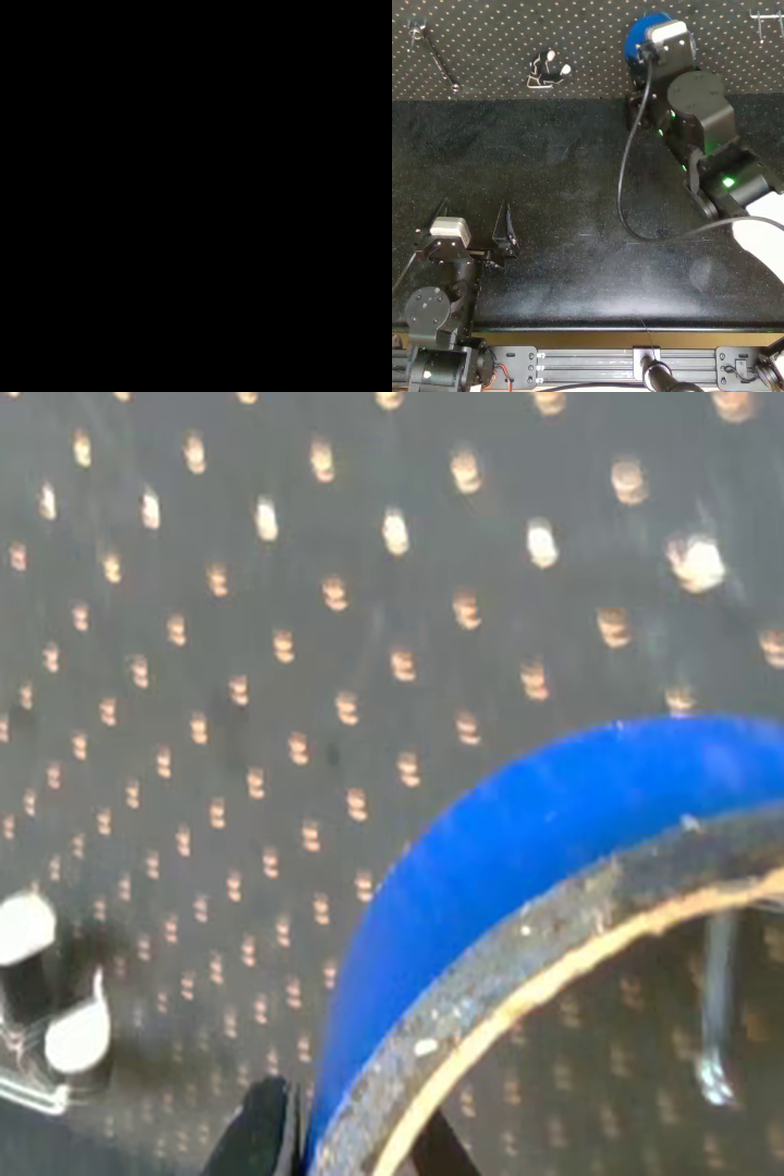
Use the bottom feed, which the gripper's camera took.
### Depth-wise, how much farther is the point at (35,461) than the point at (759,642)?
36 millimeters

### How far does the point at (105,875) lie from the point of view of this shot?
270 millimeters

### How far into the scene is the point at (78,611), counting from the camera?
215 millimeters

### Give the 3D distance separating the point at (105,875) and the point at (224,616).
106 millimeters

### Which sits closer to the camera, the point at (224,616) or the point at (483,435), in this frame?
The point at (483,435)

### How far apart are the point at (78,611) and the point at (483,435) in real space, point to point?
107 millimeters

